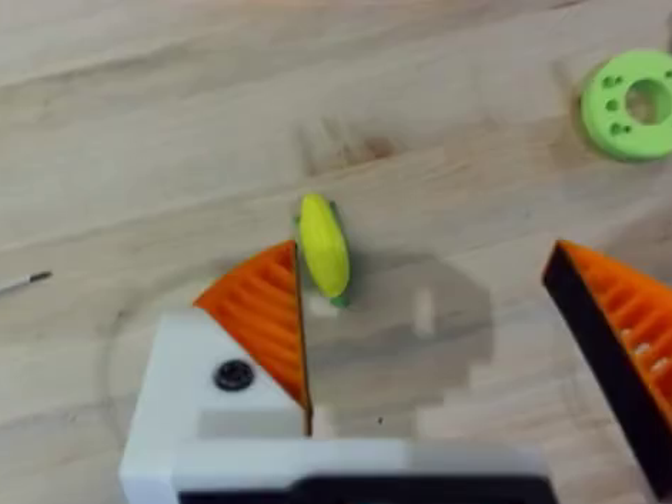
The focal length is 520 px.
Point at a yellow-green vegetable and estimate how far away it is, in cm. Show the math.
Position in the image: (321, 247)
Edges: (310, 193), (339, 308)
Apparent size = √((339 - 310)² + (308 - 193)²) = 119 px
Actual size ≈ 9.5 cm
Distance from the camera = focal length · actual size / apparent size = 520 · 9.5 / 119 = 41.5 cm
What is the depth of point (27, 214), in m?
0.436
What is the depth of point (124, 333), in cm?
41.9
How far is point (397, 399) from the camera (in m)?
0.410
